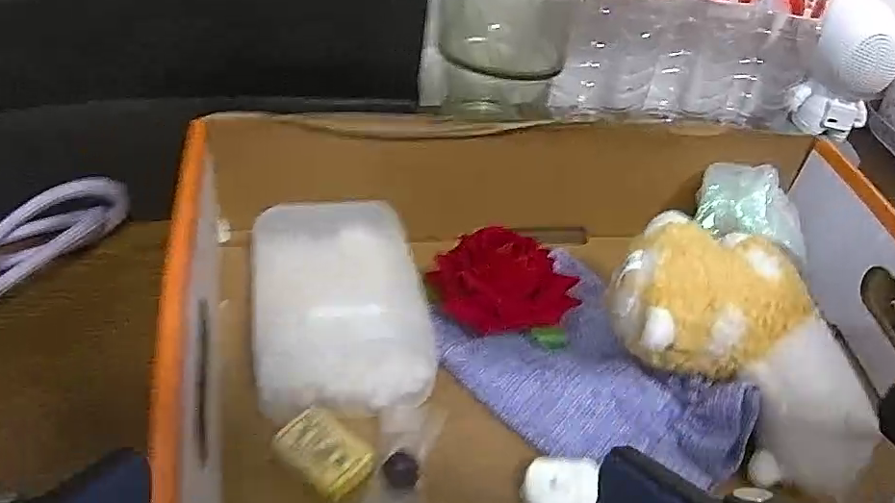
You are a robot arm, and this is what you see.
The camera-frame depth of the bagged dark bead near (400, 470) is 24.5 cm.
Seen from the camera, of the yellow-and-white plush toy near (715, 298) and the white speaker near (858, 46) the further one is the white speaker.
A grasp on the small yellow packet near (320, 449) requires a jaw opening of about 3.5 cm.
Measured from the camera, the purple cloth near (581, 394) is 26.4 cm away.
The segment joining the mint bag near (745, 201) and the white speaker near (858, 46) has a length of 21.2 cm.
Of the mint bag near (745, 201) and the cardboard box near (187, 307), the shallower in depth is the cardboard box.
